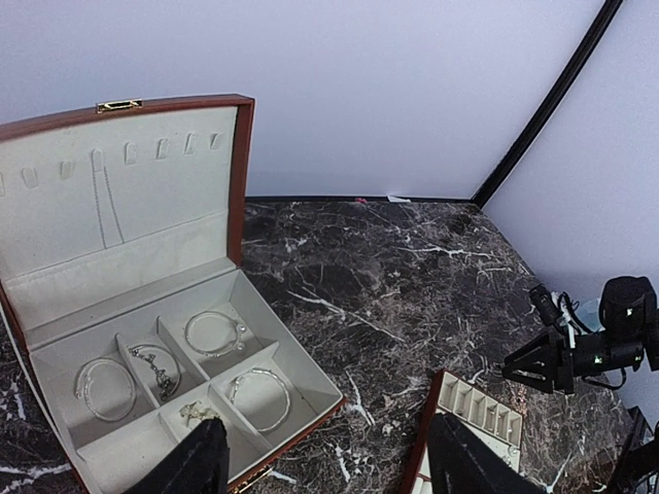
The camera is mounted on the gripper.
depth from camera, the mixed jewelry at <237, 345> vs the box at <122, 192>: farther
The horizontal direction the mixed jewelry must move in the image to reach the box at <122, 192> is left.
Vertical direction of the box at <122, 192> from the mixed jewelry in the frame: up
